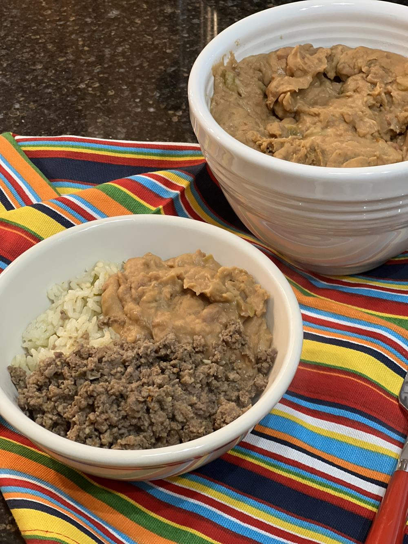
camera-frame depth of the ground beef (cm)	48.1
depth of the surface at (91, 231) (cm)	55.6
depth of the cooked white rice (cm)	53.5
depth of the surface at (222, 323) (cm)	51.7
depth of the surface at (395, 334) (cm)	56.3
